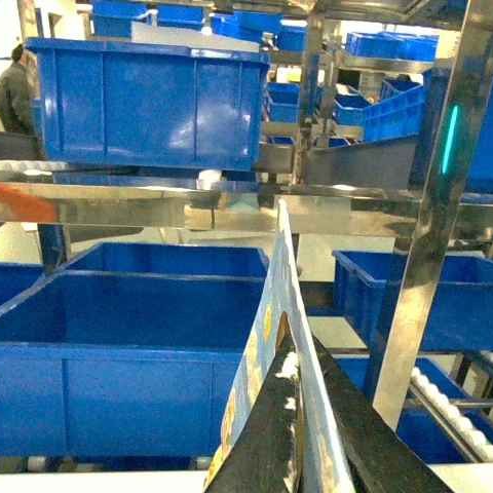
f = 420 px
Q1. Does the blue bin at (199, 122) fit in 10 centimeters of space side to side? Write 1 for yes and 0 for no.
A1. 0

